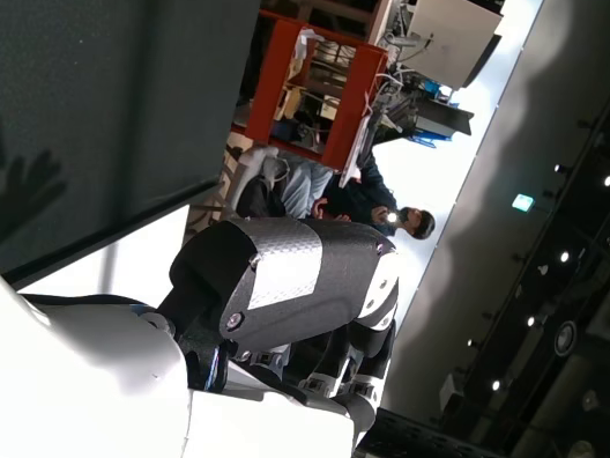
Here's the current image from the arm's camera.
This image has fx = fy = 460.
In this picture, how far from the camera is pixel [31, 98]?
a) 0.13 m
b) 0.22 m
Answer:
b
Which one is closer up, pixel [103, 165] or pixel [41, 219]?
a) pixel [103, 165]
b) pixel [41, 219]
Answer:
b
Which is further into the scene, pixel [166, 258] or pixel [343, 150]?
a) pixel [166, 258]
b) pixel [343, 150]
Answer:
b
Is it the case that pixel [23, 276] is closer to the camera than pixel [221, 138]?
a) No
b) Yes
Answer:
b
